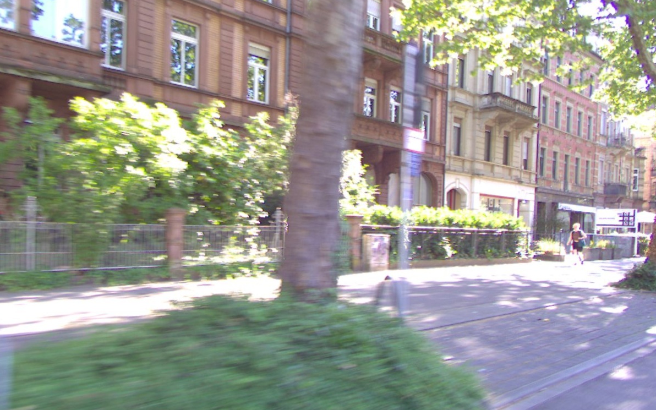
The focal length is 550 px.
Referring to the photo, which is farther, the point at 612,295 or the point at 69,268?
the point at 612,295

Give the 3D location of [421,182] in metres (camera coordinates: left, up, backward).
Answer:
(-4.76, 1.09, -29.75)

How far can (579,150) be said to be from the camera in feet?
150

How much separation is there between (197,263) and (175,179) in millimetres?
2170

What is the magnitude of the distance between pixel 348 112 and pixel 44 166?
946 cm

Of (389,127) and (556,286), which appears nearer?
(556,286)

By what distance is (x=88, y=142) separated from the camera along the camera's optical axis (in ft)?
35.5

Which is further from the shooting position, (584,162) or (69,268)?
(584,162)

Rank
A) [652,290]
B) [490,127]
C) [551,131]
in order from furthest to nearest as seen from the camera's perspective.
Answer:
[551,131] > [490,127] > [652,290]

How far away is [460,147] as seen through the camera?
32.5 meters

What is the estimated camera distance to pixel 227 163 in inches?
499

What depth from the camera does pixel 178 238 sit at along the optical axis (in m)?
12.2

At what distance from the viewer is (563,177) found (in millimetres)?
43417

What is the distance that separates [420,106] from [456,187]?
2909 centimetres

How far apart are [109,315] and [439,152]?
25.3m

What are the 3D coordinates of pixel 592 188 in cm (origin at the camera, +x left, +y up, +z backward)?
(-2107, 118, -4792)

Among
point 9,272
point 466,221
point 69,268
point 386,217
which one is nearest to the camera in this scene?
point 9,272

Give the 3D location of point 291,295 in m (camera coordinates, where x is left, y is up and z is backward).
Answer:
(0.31, -0.74, -4.57)

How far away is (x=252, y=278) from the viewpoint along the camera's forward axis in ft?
17.6

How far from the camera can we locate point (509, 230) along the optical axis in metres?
23.3

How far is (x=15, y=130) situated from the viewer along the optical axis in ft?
37.3

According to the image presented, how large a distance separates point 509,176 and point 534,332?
1138 inches

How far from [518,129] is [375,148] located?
52.8ft
